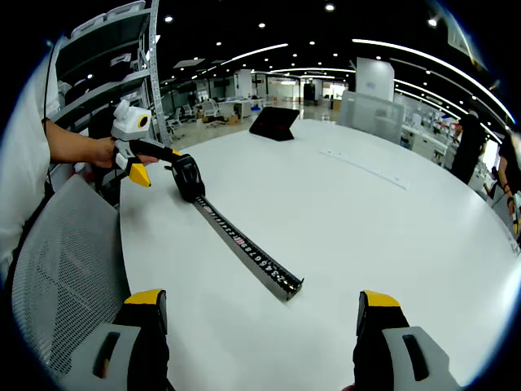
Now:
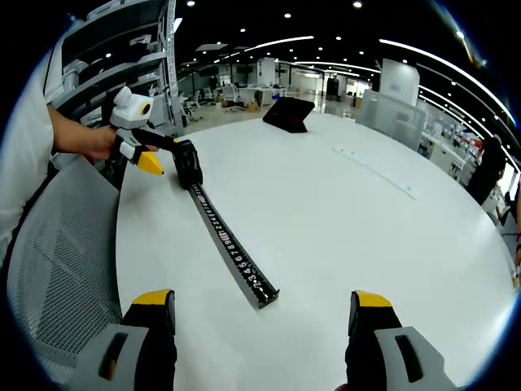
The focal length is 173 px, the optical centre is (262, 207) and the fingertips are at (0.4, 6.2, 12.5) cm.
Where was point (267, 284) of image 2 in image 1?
[291, 276]
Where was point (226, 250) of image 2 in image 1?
[245, 252]
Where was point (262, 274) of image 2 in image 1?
[284, 269]
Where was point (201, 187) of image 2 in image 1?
[205, 199]
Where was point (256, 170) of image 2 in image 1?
[255, 178]
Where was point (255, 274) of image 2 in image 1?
[276, 269]
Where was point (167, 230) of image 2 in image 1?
[177, 241]
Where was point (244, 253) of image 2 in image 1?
[262, 253]
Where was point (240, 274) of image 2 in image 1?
[263, 271]
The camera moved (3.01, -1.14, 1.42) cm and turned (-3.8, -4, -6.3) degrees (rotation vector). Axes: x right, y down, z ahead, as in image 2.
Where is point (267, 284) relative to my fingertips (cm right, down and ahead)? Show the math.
In image 1: (291, 276)
Lens distortion: small
With the camera's turn undone = (291, 276) rotated by (3.8, 4, 6.3) degrees = (296, 267)
Shift in x = 296 - 267 = 29 px
Pixels from centre = 296 - 262 = 34 px
Depth = (focal length * move right - pixels from centre * move ahead) / shift = (173 * 3.01 - 34 * 1.42) / 29 = (520.73 - 48.28) / 29 = 472.45 / 29 = 16.3 cm
Right of the camera ~ 0.5 cm
Down from the camera ~ 7.8 cm
From the fingertips = (right, down, depth) - fingertips = (0.5, 7.8, 16.3) - (0.4, 6.2, 12.5) = (0.1, 1.6, 3.8) cm
Between the fingers? no
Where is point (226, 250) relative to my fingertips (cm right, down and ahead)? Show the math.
In image 1: (245, 252)
Lens distortion: small
With the camera's turn undone = (245, 252) rotated by (3.8, 4, 6.3) degrees = (253, 238)
Shift in x = 253 - 226 = 27 px
Pixels from centre = 253 - 262 = -9 px
Depth = (focal length * move right - pixels from centre * move ahead) / shift = (173 * 3.01 - (-9) * 1.42) / 27 = (520.73 - (-12.78)) / 27 = 533.51 / 27 = 19.8 cm
Right of the camera ~ -4.3 cm
Down from the camera ~ 5.2 cm
From the fingertips = (right, down, depth) - fingertips = (-4.3, 5.2, 19.8) - (0.4, 6.2, 12.5) = (-4.7, -1.0, 7.3) cm
Between the fingers? no
